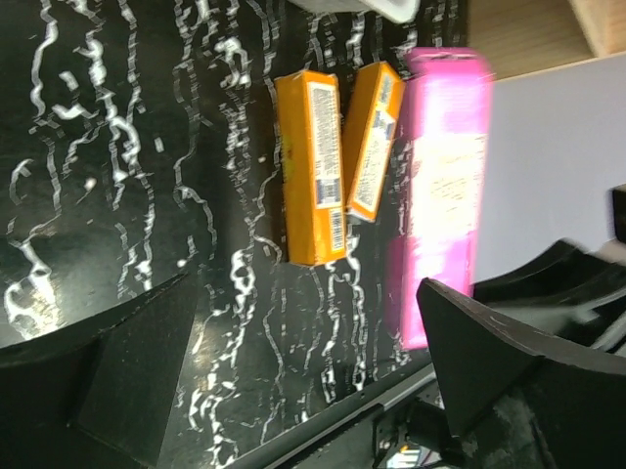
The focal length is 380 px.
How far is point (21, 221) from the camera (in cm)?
23.4
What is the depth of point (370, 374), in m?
0.526
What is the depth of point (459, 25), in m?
0.686
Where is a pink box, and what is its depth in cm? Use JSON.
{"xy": [446, 105], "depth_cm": 20.0}
